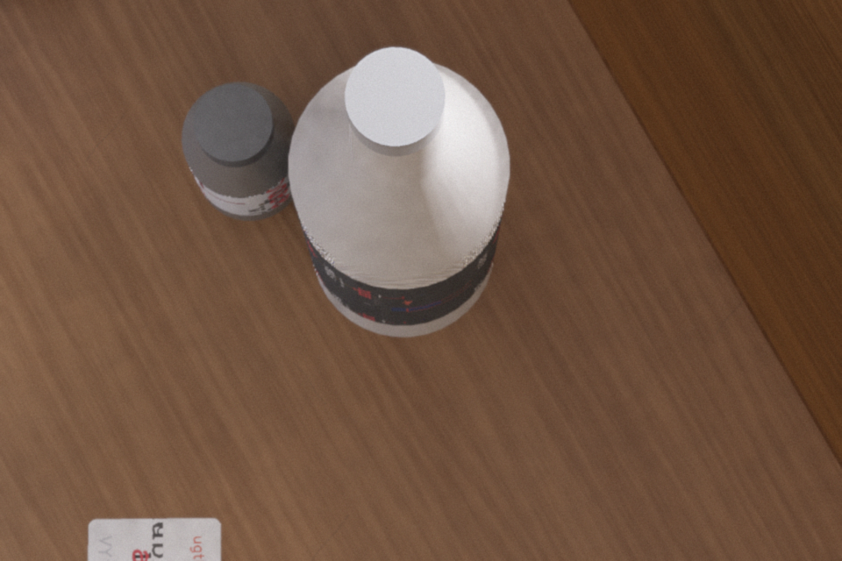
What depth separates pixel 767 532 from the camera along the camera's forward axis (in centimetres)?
104.1

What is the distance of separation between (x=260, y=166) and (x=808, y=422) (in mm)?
253

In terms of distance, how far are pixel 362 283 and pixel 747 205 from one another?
1.169 feet

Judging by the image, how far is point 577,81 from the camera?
3.500ft

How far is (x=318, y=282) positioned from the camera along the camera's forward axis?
105.6cm

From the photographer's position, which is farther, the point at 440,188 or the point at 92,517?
the point at 92,517

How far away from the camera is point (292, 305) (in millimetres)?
1054

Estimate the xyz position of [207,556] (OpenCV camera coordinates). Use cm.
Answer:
(-8.7, 11.3, 103.9)

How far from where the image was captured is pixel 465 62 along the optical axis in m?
1.068

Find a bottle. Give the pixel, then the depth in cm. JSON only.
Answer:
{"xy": [400, 192], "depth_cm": 82.4}

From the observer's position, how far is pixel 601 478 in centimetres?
104.4

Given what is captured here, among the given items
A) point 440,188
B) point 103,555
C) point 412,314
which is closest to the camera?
point 440,188

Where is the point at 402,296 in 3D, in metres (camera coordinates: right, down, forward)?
(-0.007, 0.006, 0.924)

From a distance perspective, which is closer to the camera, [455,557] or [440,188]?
[440,188]

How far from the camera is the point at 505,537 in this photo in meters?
1.041

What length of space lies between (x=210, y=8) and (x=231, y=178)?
116mm

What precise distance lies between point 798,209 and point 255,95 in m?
0.275

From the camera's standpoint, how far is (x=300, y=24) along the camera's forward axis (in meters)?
1.070
